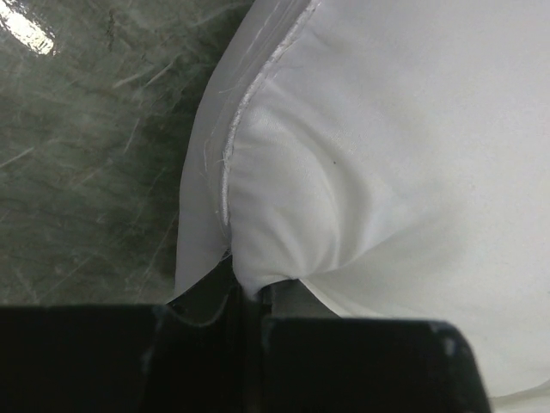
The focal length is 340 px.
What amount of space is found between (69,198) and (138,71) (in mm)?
76

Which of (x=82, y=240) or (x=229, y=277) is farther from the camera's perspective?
(x=82, y=240)

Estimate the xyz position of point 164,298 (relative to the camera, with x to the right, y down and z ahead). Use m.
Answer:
(-0.075, 0.062, 0.231)

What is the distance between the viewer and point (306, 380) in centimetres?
2.9

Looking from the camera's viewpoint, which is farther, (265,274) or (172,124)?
(172,124)

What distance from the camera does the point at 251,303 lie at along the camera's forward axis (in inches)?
3.48

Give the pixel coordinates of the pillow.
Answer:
[387,172]

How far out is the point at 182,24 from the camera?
0.184 meters

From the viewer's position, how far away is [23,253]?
16.8cm

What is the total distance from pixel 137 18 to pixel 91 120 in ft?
0.187

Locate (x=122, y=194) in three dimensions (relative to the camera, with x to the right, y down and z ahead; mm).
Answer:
(-86, -8, 191)

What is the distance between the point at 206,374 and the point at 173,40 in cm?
18.0

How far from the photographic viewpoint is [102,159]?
17.9cm

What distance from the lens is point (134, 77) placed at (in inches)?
6.95

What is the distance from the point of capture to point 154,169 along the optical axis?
0.650ft

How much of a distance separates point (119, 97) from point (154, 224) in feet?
0.250

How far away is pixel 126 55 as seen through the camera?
17.1cm

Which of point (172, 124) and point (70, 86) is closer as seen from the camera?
point (70, 86)
